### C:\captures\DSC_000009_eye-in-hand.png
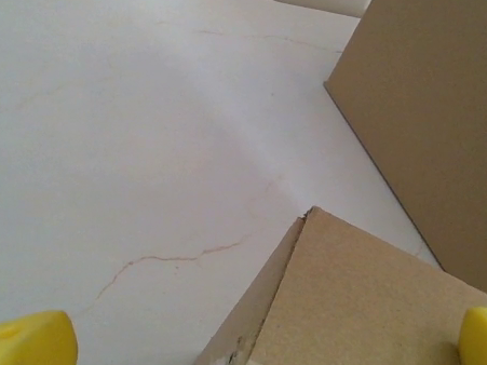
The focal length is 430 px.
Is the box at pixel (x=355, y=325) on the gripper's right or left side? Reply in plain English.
Going by the photo, right.
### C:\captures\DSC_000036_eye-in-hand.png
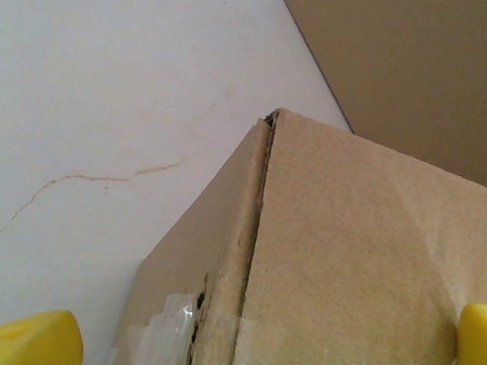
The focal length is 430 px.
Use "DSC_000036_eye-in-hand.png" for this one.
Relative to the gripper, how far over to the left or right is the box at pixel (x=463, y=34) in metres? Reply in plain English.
About 0.111 m to the right.
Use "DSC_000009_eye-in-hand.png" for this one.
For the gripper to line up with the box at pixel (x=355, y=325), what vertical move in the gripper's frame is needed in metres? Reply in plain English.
Around 0.003 m up, I think.
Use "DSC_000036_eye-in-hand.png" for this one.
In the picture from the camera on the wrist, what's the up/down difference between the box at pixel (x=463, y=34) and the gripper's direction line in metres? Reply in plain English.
Nudge it 0.040 m up.
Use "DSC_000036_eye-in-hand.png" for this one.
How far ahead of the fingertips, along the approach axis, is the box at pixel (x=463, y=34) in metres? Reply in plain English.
Close to 0.177 m.
